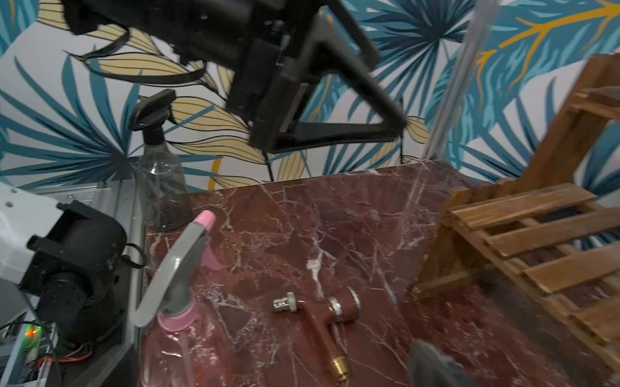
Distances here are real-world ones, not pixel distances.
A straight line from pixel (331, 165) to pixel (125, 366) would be 69.2 cm long.
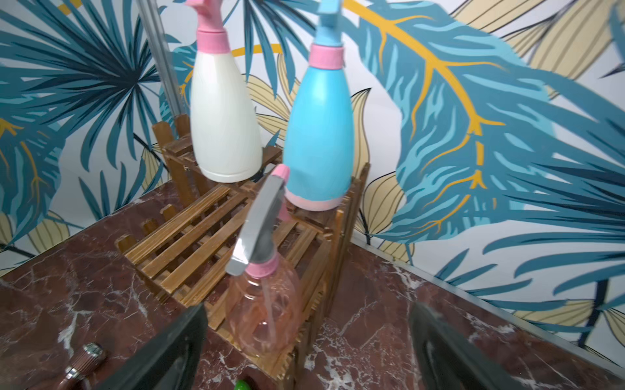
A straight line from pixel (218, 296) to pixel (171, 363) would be 25.6 cm long.
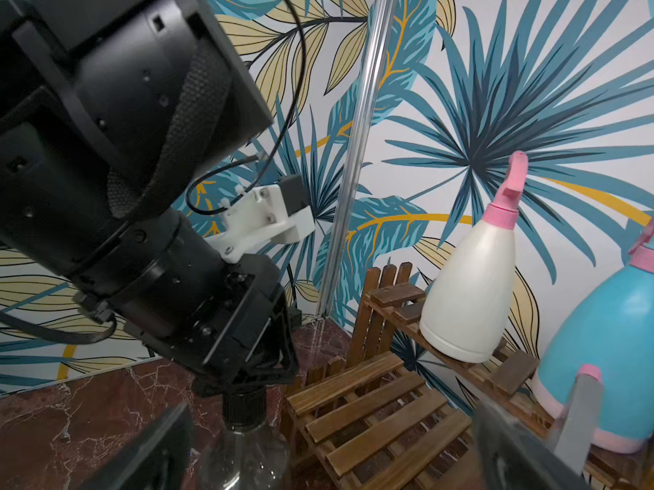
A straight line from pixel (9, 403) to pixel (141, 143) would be 60.3 cm long.
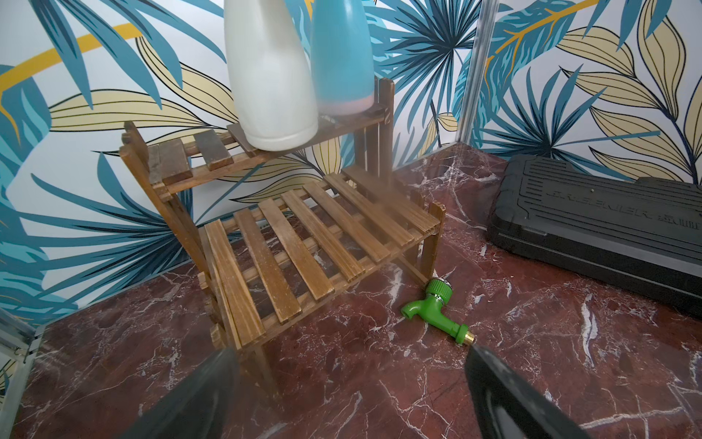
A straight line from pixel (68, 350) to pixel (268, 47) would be 55.3 cm long.
